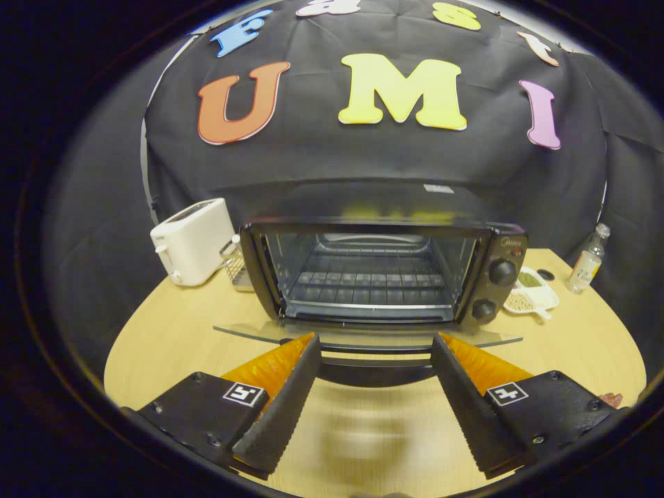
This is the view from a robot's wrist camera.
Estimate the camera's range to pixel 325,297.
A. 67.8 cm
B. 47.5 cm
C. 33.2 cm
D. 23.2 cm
C.
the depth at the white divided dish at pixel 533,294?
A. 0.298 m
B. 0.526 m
A.
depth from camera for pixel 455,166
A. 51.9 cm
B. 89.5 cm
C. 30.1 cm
A.
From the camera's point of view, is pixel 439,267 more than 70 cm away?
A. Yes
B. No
B.
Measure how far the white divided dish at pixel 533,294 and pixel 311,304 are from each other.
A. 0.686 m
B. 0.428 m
B.
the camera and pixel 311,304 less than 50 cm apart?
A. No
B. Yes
B.
